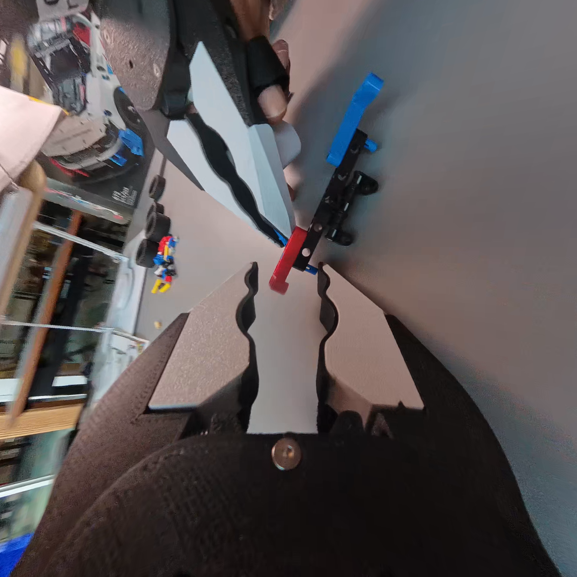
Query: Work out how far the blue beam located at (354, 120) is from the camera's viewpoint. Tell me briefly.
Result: Roughly 12.9 cm.
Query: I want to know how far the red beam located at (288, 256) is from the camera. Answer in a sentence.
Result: Its depth is about 14.1 cm.
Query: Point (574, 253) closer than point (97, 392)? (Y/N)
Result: Y
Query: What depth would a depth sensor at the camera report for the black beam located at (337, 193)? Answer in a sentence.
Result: I'd say 13.9 cm.
